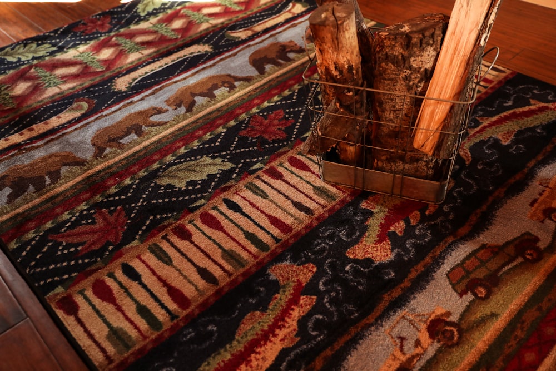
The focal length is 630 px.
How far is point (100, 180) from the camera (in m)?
1.81
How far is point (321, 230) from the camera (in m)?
1.59
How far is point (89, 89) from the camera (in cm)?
219.3
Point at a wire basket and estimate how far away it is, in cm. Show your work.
Pixel: (388, 142)
Endpoints: (313, 134), (458, 149)
Size in pixels = √((458 − 313)² + (149 − 134)²) = 146 px
Actual size ≈ 36.7 cm
Distance = focal length × actual size / size in pixels = 630 × 36.7 / 146 = 158.4 cm
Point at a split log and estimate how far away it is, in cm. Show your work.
Pixel: (402, 87)
Endpoints: (393, 172), (412, 19)
Size in pixels = √((412 − 393)² + (172 − 19)²) = 154 px
Actual size ≈ 35.7 cm
Distance = focal length × actual size / size in pixels = 630 × 35.7 / 154 = 146.0 cm
